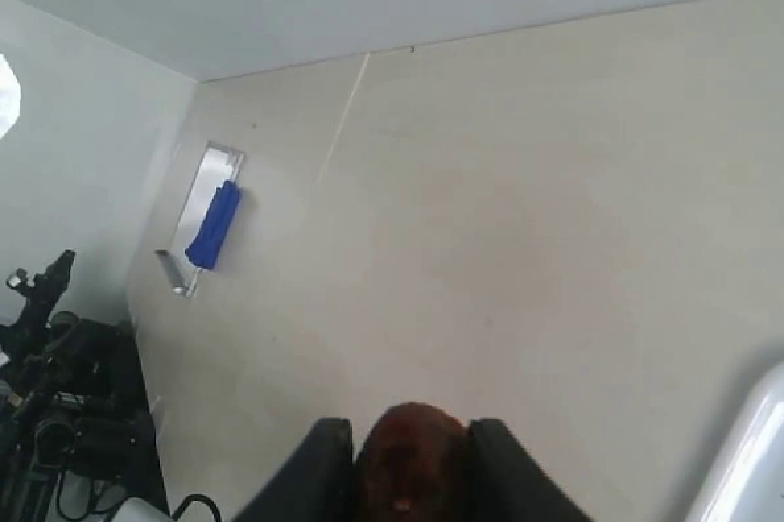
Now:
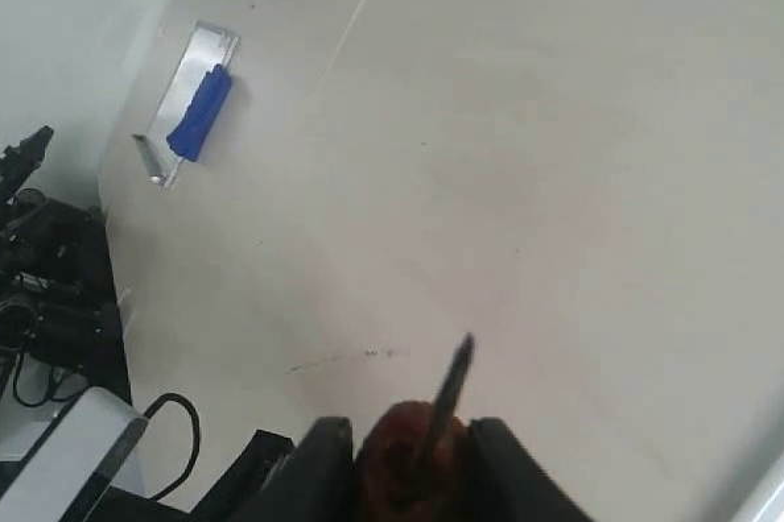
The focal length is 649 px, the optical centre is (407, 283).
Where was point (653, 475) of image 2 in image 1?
[618, 516]
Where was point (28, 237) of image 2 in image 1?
[63, 358]
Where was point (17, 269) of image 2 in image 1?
[55, 389]
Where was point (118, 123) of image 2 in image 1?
[141, 241]
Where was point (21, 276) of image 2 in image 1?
[59, 395]
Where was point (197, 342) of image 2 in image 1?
[223, 440]
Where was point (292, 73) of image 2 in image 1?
[291, 182]
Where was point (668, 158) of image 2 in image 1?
[602, 232]
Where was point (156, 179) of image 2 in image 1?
[179, 290]
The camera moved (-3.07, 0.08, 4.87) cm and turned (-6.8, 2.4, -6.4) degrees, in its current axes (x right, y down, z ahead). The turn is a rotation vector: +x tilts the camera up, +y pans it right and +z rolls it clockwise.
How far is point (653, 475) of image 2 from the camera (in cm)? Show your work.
Same point in image 1: (618, 516)
Lens distortion: small
Corrected for the turn = (618, 516) rotated by (6.8, -2.4, 6.4) degrees = (560, 449)
Shift in x = 560 - 653 = -93 px
Pixels from centre = 560 - 407 = 153 px
Depth = (focal length · move right - pixels from centre · move ahead) / shift = (649 · (-3.07) - 153 · 4.87) / (-93) = (-1992.43 - 745.11) / (-93) = -2737.54 / (-93) = 29.4 cm
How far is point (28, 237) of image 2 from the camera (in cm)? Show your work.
Same point in image 1: (63, 358)
Lens distortion: small
Corrected for the turn = (63, 358) rotated by (6.8, -2.4, 6.4) degrees = (26, 241)
Shift in y = 241 - 237 = 4 px, too small to triangulate
Depth by eye ≈ 125.0 cm
